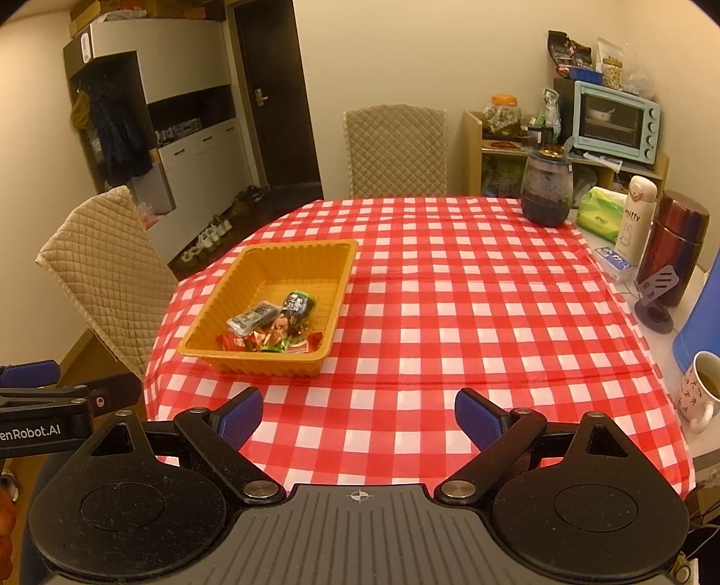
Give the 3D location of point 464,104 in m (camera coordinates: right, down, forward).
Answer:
(0.489, -0.953, 1.290)

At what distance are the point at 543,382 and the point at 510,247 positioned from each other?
13.35 inches

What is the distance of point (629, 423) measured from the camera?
0.300 m

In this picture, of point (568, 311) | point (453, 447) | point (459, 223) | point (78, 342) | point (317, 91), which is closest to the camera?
point (453, 447)

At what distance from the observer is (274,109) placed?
2.869m

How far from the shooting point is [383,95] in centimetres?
133.9

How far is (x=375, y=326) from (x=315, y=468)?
231mm

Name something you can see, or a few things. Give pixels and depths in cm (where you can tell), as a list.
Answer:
- dark jar (547, 189): 62.9 cm
- mug (700, 389)
- maroon thermos (675, 248)
- white flask (633, 216): 48.4 cm

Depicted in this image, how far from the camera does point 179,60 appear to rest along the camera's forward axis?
1822 mm

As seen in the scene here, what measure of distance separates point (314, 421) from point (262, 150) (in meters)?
3.476

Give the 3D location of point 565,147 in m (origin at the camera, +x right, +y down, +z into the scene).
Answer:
(0.867, -0.684, 1.095)

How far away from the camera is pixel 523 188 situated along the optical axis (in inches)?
26.99

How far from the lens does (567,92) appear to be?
96.6 cm

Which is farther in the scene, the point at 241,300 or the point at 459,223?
the point at 459,223

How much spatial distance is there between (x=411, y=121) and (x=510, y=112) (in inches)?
16.93

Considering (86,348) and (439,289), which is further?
(86,348)

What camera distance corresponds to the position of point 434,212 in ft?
2.557

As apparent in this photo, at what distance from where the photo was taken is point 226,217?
109.05 inches
